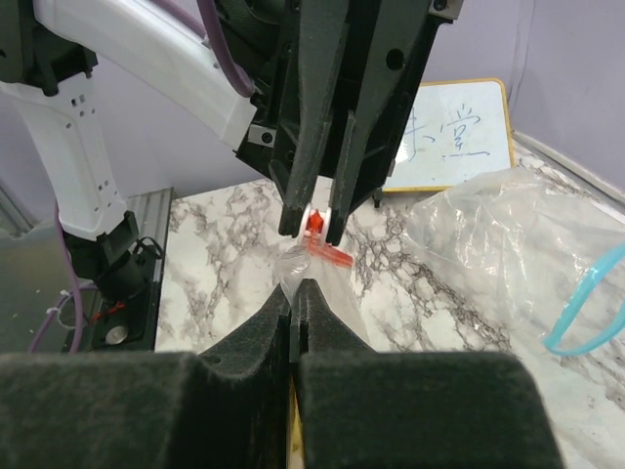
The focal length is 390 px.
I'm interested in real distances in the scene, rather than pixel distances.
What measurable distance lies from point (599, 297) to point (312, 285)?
0.493 metres

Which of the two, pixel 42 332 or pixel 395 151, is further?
pixel 42 332

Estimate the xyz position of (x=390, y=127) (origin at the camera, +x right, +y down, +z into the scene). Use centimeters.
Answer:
(3.4, -4.9, 17.4)

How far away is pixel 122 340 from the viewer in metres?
0.513

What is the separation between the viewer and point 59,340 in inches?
20.95

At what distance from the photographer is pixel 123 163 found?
76.0 cm

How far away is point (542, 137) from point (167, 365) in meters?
0.894

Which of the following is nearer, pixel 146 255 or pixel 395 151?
pixel 395 151

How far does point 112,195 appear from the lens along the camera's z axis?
0.473m

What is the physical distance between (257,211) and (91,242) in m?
0.294

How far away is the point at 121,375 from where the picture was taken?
0.033m

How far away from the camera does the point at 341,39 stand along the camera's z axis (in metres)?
0.152

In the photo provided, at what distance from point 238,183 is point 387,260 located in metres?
0.404

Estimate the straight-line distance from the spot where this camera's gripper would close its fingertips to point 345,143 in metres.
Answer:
0.057

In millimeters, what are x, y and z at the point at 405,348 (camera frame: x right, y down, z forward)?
(108, 132, 454)

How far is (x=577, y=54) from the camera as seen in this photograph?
2.100 feet

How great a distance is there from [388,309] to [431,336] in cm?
6.5

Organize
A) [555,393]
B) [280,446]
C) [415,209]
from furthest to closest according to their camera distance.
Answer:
[415,209] → [555,393] → [280,446]

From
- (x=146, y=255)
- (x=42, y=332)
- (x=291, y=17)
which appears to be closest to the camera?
(x=291, y=17)

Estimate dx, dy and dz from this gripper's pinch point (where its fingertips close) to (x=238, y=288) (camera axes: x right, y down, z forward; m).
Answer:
(-0.104, 0.059, 0.415)

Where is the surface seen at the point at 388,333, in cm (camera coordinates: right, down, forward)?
(9.1, 12.0, 47.2)

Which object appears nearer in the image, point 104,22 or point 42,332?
point 104,22

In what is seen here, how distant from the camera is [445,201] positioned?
472mm

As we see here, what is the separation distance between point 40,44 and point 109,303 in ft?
1.212

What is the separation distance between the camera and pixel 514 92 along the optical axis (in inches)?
31.99

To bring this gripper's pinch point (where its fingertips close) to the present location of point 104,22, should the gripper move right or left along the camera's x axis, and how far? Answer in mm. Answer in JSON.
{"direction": "left", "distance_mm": 148}

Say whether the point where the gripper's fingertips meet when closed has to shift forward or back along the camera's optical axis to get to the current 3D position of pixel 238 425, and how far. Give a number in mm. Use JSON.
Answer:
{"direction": "back", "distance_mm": 104}
